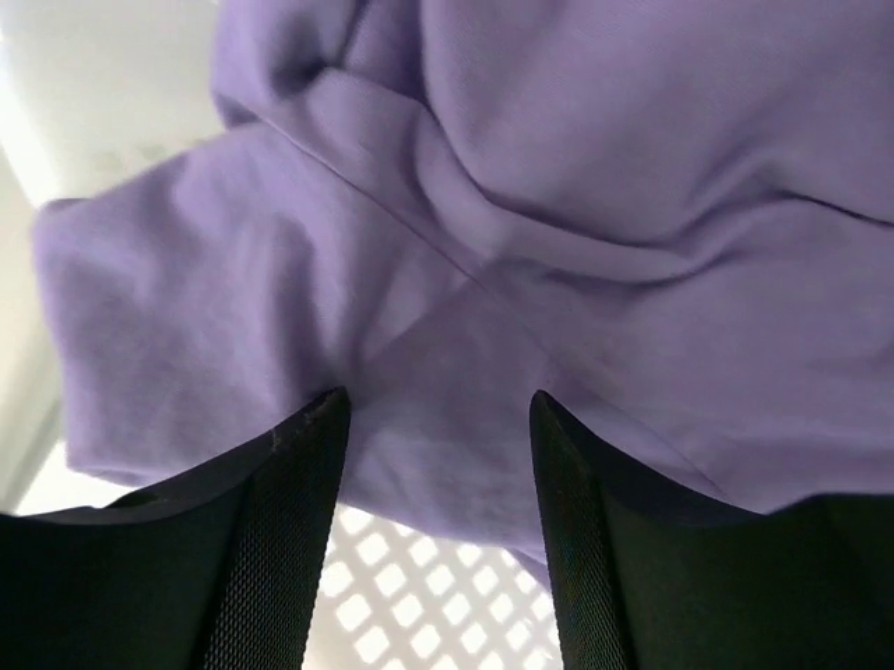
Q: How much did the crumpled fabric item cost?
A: Can't tell from the photo
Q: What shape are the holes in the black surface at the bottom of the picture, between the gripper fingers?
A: The surface is white, not black; its holes are diamond-shaped.
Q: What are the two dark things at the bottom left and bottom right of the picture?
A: Black gripper fingers
Q: Which way should I jog the tool to line it up with the crumpled lavender t-shirt seen at (x=559, y=183), left or right? Tell me briefly.
A: Right, I think.
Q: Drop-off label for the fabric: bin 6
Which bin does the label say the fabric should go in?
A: Bin 6
